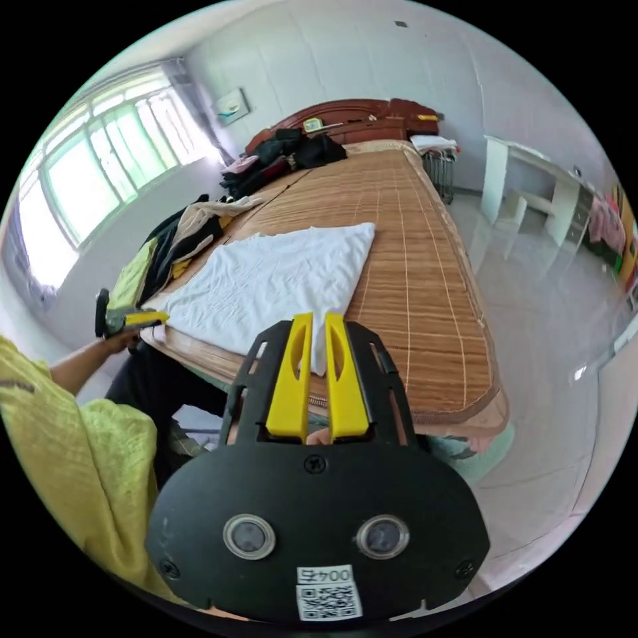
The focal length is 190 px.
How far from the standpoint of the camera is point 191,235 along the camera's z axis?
637mm

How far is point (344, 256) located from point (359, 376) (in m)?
0.300

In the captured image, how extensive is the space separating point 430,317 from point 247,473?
0.246m

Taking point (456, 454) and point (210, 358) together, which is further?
point (210, 358)

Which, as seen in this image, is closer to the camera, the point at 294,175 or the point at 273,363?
the point at 273,363

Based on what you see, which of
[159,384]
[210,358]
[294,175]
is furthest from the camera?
[294,175]

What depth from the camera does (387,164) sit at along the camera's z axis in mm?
777

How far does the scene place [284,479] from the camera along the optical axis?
40 mm

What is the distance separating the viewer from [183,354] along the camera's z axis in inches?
11.83

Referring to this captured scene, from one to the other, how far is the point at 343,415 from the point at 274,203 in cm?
94.6

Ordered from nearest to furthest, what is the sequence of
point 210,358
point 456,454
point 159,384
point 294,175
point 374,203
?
point 456,454 → point 210,358 → point 159,384 → point 374,203 → point 294,175

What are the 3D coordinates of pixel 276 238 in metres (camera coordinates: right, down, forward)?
(-0.126, -0.242, 0.486)

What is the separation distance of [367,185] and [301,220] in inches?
13.09

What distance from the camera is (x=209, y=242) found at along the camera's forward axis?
0.661 m

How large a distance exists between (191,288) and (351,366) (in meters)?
0.545

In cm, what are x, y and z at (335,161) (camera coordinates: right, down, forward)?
(12.1, -127.9, 113.2)

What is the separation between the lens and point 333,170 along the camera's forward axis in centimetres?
91.4

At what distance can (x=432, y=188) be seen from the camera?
0.507m

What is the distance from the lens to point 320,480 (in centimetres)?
4.0

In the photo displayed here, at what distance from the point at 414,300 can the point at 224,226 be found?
36.09 inches

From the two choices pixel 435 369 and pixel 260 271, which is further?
pixel 260 271

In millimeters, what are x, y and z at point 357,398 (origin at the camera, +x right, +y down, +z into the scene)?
(14, 29, 69)

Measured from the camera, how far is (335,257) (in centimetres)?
34.1
